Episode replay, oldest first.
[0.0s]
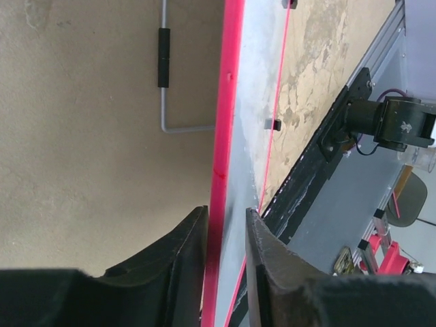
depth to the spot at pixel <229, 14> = 0.102 metres
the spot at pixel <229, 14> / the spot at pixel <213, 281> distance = 0.114 metres
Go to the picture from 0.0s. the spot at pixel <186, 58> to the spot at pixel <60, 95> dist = 0.122 metres
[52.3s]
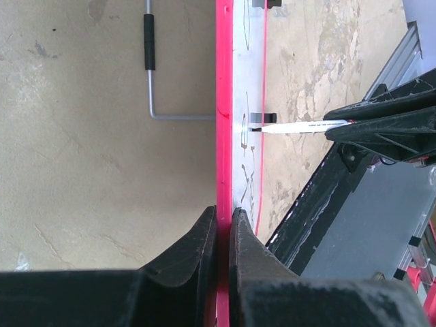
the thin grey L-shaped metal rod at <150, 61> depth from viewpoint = 0.303 metres
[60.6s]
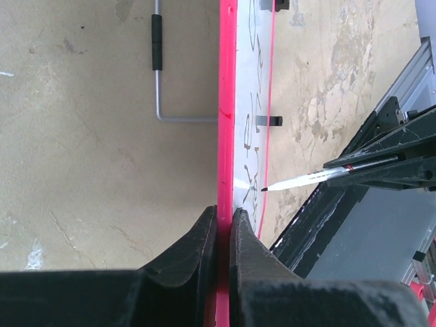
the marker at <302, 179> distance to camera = 0.264 metres
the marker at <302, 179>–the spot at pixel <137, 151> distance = 0.170 metres
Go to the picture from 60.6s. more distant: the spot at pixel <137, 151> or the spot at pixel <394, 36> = The spot at pixel <394, 36>
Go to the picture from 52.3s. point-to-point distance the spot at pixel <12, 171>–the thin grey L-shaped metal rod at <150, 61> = 0.157 metres
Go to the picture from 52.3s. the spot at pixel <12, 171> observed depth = 0.254 metres
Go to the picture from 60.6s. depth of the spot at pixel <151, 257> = 0.341 metres
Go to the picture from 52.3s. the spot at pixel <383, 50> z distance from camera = 0.586 metres
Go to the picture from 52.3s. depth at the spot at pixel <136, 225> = 0.323 metres
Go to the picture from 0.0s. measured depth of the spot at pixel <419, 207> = 1.412 metres
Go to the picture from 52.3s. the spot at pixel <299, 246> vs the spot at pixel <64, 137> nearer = The spot at pixel <64, 137>
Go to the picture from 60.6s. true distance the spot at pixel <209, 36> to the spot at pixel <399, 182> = 0.251 metres
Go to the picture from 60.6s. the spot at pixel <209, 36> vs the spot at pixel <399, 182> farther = The spot at pixel <209, 36>
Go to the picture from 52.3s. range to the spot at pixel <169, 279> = 0.068 metres
